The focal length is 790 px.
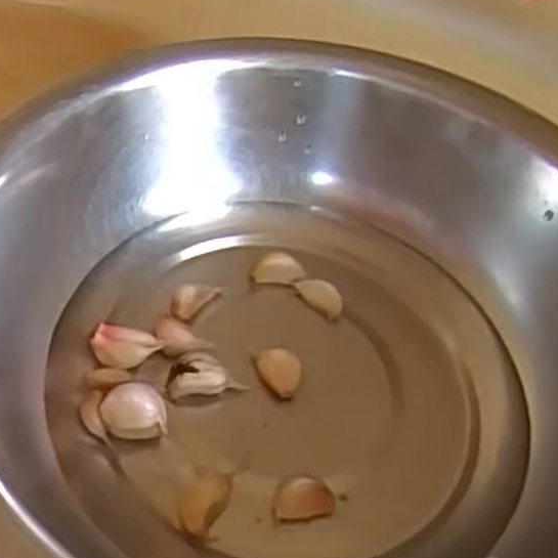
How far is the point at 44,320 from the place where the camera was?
1.185 ft

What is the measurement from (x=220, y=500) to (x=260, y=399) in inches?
1.97

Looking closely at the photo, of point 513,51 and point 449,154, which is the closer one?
point 449,154

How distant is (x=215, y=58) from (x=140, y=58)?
3.6 centimetres

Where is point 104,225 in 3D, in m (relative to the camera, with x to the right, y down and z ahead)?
(-0.084, -0.025, 0.373)

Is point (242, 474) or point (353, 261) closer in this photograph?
point (242, 474)

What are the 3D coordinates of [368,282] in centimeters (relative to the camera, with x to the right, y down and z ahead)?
(4.2, 0.1, 38.7)

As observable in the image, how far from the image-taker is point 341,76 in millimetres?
381

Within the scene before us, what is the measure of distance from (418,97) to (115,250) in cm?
16.2

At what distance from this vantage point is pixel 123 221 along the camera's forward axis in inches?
14.89

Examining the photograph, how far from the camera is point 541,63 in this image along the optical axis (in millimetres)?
567

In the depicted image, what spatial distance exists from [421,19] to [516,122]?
245mm

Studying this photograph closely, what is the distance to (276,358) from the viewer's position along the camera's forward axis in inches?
13.70

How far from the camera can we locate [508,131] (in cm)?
36.6

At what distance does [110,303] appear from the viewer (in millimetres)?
362

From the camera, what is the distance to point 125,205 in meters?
0.376

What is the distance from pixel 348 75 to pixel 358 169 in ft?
0.155

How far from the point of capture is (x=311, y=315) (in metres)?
0.377

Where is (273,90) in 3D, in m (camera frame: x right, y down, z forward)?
(-0.002, -0.093, 0.385)

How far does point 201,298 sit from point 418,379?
0.103m

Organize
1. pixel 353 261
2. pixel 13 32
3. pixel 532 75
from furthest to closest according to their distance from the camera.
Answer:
1. pixel 532 75
2. pixel 13 32
3. pixel 353 261

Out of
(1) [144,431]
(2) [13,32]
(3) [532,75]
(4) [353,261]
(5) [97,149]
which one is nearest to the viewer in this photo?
(1) [144,431]

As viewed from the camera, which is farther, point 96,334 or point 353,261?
point 353,261
